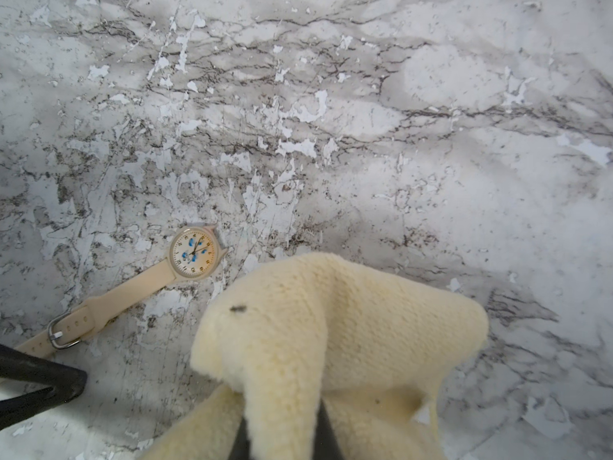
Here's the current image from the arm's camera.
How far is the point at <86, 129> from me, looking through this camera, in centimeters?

17.7

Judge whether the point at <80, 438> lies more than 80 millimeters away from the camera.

yes

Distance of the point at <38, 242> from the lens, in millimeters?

163

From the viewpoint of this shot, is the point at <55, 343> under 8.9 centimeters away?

no

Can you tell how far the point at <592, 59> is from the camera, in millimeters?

207

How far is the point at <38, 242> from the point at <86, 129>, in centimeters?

7.8

